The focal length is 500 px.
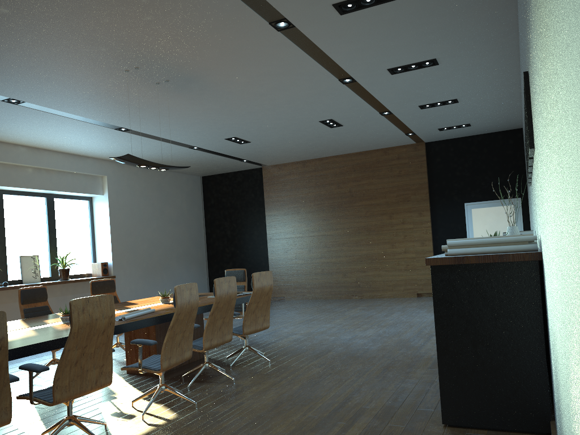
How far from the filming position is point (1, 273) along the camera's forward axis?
9573 millimetres

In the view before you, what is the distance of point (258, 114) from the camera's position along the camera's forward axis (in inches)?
339

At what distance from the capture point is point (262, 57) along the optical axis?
240 inches

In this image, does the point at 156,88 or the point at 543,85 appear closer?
the point at 543,85

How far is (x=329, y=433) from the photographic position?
3687 millimetres

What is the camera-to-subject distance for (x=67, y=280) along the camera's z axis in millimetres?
10247

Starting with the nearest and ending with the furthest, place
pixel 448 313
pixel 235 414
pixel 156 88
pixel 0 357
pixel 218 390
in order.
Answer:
1. pixel 0 357
2. pixel 448 313
3. pixel 235 414
4. pixel 218 390
5. pixel 156 88

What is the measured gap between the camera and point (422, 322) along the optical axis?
842 centimetres

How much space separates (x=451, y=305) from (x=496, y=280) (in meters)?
0.35

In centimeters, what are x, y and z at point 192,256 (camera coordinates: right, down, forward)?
(-276, 46, 1425)

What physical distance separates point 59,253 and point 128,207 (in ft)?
6.48

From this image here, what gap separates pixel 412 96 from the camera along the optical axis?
322 inches

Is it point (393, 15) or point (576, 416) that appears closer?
point (576, 416)

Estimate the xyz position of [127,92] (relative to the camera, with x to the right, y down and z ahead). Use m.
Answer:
(-2.28, -2.07, 7.01)

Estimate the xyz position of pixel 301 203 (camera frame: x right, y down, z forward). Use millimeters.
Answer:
(295, -990, 13398)

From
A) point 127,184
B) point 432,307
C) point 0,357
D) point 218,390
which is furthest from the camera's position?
point 127,184

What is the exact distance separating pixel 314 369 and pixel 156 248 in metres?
8.21

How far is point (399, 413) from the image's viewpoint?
401 cm

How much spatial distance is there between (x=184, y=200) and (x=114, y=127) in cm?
536

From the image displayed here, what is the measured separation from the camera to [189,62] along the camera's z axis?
6.07 metres

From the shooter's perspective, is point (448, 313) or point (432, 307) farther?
point (432, 307)

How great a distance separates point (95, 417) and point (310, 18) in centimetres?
436

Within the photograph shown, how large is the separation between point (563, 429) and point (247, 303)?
5910 mm
